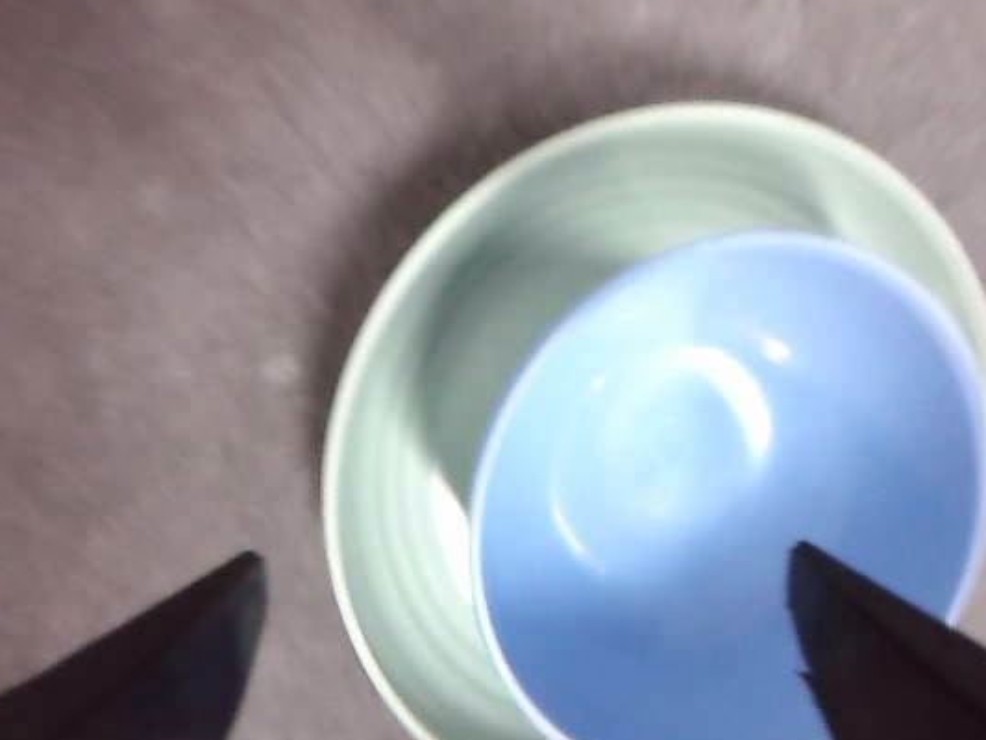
The approach-axis offset between the TCP and the plate at (x=424, y=424) is 111 mm.
Ignoring sideways offset, the bowl at (x=729, y=498) is ahead of the fingertips along the approach axis by 121 mm.
In this image, the plate at (x=424, y=424) sits on the gripper's left.
To center on the bowl at (x=729, y=498), the arm must translate right.
